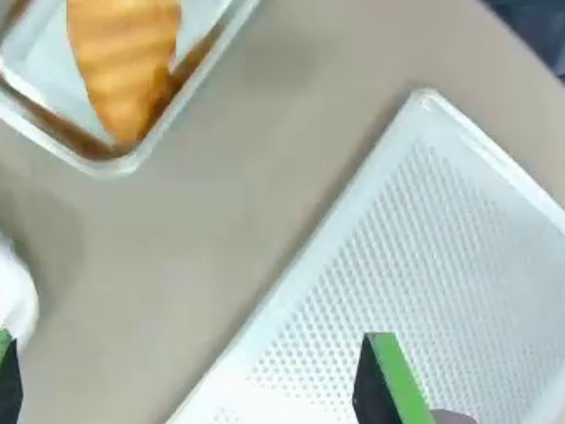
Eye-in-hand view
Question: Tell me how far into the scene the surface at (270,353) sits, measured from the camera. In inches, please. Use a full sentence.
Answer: Seen from the camera, the surface at (270,353) lies at a depth of 17.0 inches.

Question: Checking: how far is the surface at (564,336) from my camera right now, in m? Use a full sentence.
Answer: The surface at (564,336) has a depth from the camera of 0.499 metres.

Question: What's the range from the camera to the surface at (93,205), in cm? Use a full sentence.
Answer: The surface at (93,205) appears at a camera distance of 38.3 centimetres.

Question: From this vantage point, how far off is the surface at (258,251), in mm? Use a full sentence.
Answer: The estimated depth of the surface at (258,251) from the camera is 417 millimetres.

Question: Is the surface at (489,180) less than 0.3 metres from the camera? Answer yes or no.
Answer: no

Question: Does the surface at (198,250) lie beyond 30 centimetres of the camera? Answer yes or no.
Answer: yes

